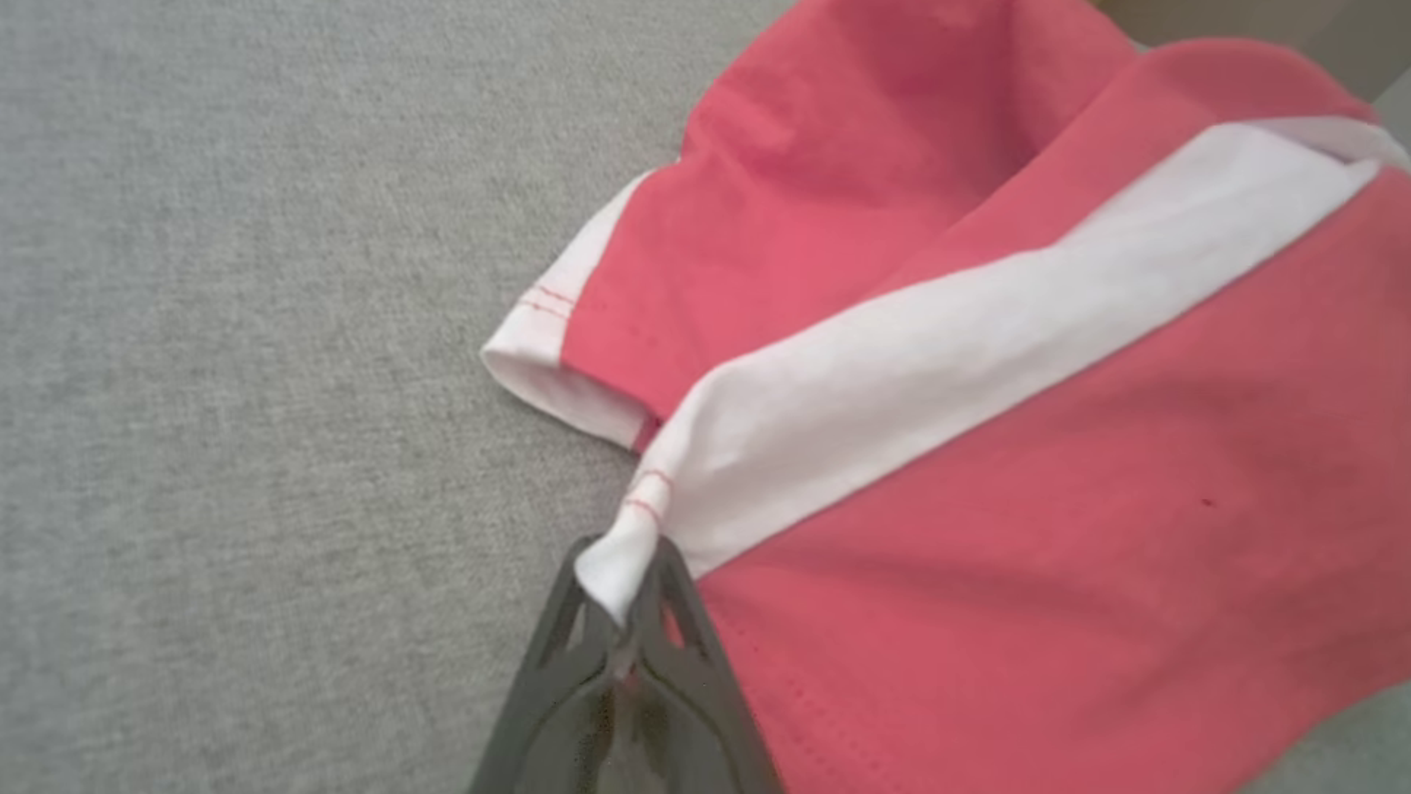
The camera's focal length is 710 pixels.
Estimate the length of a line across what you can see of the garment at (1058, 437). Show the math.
Actual size ~ 18.9 cm
Edge pixels: (751, 47), (1295, 737)
Size in the image = sqrt((1295 - 751)**2 + (737 - 47)**2) = 879 px
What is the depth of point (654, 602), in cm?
8.9
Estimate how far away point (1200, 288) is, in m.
0.126
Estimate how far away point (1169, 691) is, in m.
0.124
